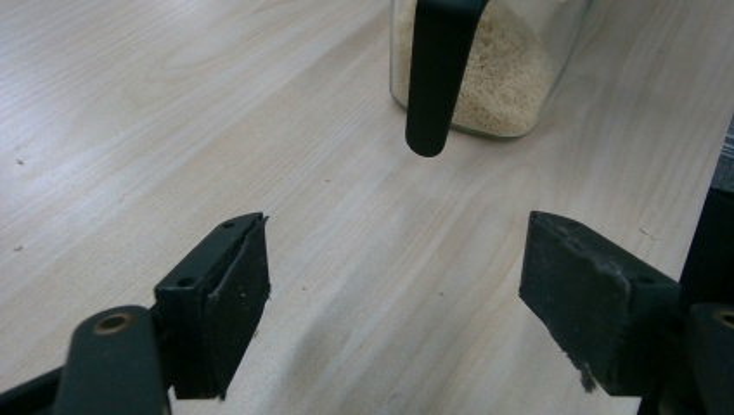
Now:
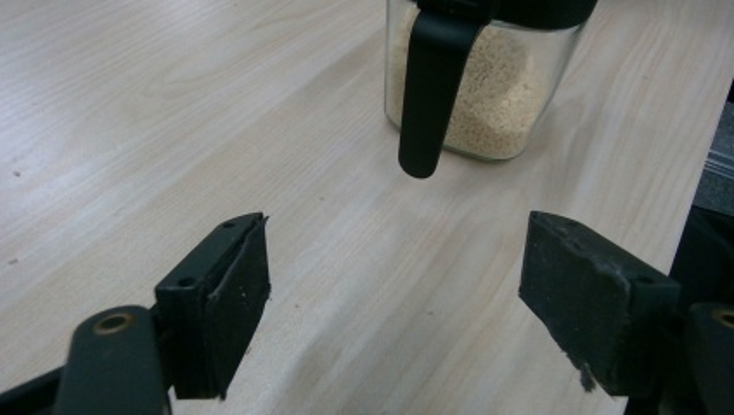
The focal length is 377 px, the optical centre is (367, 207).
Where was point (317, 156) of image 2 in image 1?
[322, 138]
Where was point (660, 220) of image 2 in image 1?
[678, 196]
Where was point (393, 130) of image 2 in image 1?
[400, 110]
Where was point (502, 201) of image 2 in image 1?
[513, 180]
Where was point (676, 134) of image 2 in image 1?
[694, 107]
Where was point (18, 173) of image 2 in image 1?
[21, 162]
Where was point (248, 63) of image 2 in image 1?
[250, 46]
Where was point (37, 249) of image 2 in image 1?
[42, 236]
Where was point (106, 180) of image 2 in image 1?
[109, 166]
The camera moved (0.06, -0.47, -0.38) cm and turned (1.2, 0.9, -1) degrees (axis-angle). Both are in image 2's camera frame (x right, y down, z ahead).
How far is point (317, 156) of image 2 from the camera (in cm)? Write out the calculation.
Match in image 1: (322, 138)
Lens distortion: small
Corrected for the turn = (322, 138) rotated by (-1.2, -0.9, 1) degrees = (317, 145)
Parallax in y = 145 − 156 = -11 px
Pixels from centre = 145 − 207 = -62 px
Depth = (focal length × move down − pixels from centre × move ahead) / parallax = (377 × (-0.47) − (-62) × (-0.38)) / (-11) = (-177.19 − 23.56) / (-11) = -200.75 / (-11) = 18.2 cm
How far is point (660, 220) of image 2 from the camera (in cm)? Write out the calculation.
Match in image 1: (678, 196)
Lens distortion: small
Corrected for the turn = (678, 196) rotated by (-1.2, -0.9, 1) degrees = (668, 209)
Parallax in y = 209 − 220 = -11 px
Pixels from centre = 209 − 207 = 2 px
Depth = (focal length × move down − pixels from centre × move ahead) / parallax = (377 × (-0.47) − 2 × (-0.38)) / (-11) = (-177.19 − (-0.76)) / (-11) = -176.43 / (-11) = 16.0 cm
